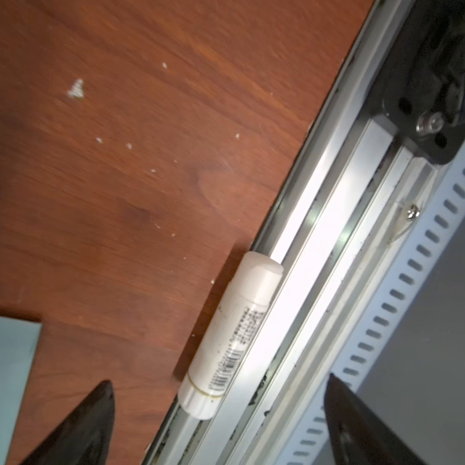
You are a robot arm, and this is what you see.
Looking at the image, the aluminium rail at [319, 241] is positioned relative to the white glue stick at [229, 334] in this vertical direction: up.
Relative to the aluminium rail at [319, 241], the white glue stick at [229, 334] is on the left in the image.
